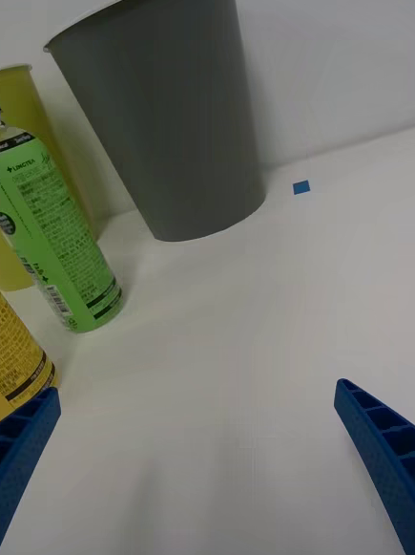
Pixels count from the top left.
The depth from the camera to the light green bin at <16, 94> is 40.7 cm.
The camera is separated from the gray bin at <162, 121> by 36.2 cm.
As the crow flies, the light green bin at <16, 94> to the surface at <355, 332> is 42.0 cm.
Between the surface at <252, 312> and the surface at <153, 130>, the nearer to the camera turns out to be the surface at <252, 312>.
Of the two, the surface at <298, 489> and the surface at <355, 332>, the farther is the surface at <355, 332>.
